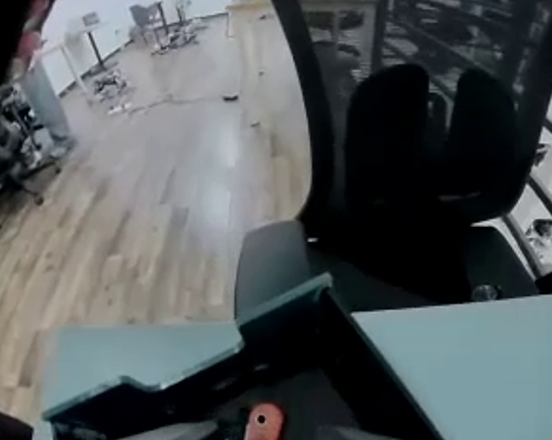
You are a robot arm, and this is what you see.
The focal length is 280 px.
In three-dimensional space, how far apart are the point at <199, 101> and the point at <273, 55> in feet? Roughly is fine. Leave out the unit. 4
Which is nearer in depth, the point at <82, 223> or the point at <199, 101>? point at <82, 223>
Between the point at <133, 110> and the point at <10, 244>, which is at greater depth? point at <133, 110>
